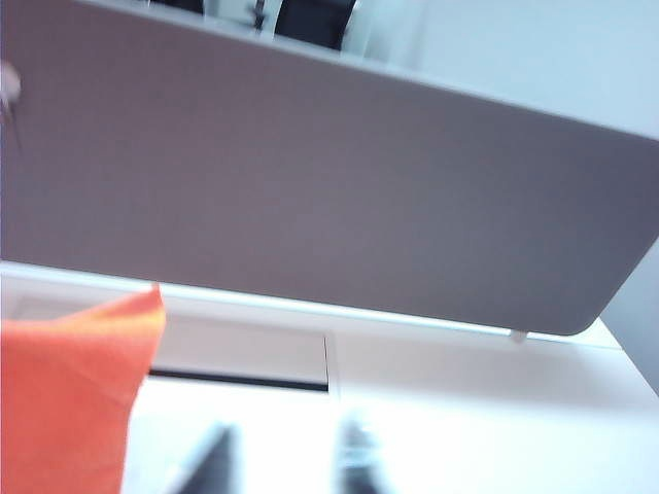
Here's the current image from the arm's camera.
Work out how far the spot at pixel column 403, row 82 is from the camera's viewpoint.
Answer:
~47.6cm.
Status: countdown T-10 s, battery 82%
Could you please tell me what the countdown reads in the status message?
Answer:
T-10 s
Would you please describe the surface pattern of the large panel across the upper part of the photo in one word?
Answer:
Plain
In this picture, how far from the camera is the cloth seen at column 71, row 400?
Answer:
~30.7cm.
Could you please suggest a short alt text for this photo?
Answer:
Large panel above a white surface
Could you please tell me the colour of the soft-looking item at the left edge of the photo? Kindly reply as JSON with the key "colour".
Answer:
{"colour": "orange"}
